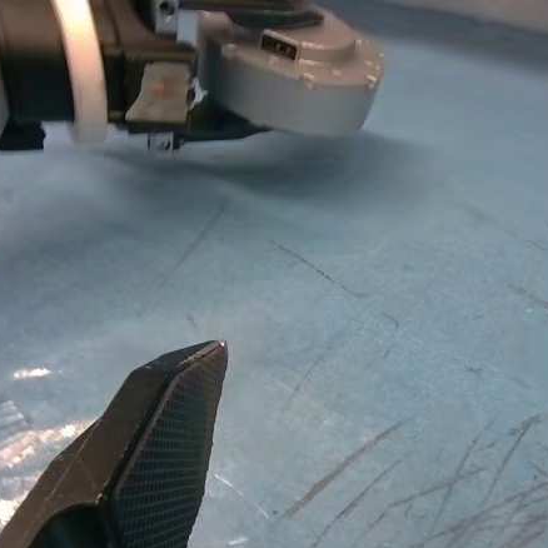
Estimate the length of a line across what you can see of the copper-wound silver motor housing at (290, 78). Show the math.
Physical size: about 4.2 cm
Endpoints: (290, 29), (290, 131)
Size in the image = 131 - 29 = 102 px
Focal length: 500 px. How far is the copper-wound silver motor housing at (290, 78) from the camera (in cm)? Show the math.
Depth = focal length * physical size / size in the image = 500 * 4.2 / 102 = 20.6 cm
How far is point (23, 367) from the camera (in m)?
0.176
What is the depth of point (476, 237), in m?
0.239
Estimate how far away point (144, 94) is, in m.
0.195
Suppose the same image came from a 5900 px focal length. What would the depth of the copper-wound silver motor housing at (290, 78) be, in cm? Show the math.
Depth = focal length * physical size / size in the image = 5900 * 4.2 / 102 = 242.9 cm
